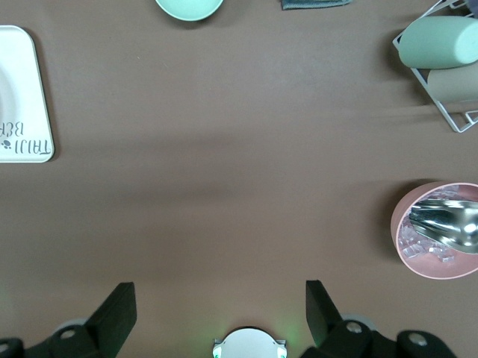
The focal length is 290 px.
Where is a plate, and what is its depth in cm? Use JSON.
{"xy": [25, 132], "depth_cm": 60.7}
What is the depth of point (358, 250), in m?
0.650
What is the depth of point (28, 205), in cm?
65.8
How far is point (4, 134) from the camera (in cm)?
61.0
